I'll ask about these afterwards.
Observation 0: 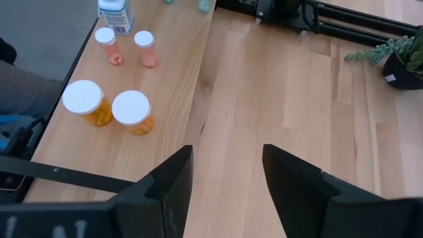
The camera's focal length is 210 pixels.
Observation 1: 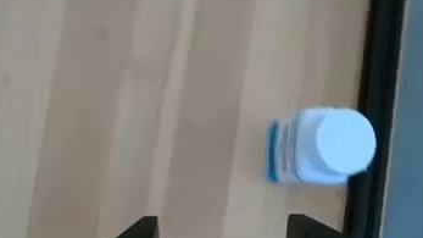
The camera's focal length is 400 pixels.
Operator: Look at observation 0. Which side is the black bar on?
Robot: left
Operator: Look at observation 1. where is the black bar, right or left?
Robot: right
